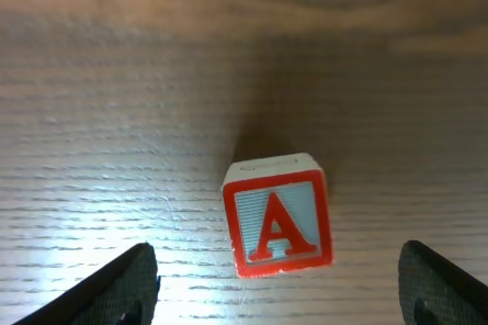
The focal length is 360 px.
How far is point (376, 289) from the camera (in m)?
0.138
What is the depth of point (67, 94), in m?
0.125
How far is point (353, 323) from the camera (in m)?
0.140
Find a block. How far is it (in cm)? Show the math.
Pixel: (274, 190)
Endpoints: (228, 222), (327, 208)
Span in the image = √((327 - 228)² + (222 - 208)²) = 100 px
True span ≈ 2.9 cm
Depth = focal length × true span / span in the image = 360 × 2.9 / 100 = 10.4 cm
